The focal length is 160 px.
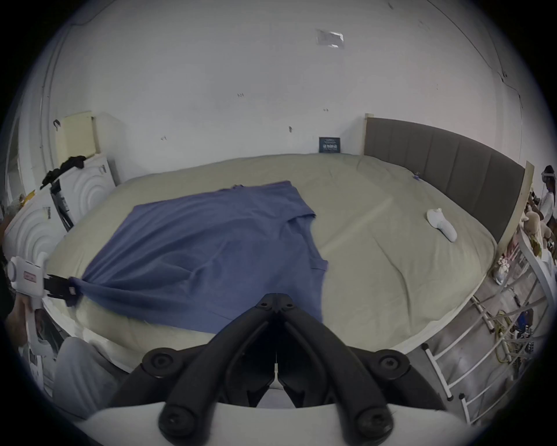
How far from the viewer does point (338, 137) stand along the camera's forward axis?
3.707ft

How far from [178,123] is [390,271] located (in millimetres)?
1427

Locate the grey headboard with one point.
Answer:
(446, 168)

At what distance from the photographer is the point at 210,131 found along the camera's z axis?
39.62 inches

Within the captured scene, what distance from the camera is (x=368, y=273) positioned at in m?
0.264

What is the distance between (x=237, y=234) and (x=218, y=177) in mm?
475

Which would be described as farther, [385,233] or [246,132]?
[246,132]

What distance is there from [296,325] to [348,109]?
1416mm

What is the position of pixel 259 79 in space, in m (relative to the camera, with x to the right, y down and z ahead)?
(-0.133, -0.985, 0.845)

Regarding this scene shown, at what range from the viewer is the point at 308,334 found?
6.2cm

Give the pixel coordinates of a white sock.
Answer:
(447, 230)

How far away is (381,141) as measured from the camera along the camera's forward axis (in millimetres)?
861

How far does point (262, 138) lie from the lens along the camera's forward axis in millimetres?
1086

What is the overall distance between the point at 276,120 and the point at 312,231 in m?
0.999

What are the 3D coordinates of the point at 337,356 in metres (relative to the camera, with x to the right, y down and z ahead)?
(0.022, 0.050, 0.046)

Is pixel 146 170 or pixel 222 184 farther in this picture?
pixel 146 170

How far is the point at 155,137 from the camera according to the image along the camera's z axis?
3.092ft

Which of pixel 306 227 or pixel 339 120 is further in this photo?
pixel 339 120

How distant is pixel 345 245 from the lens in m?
0.327
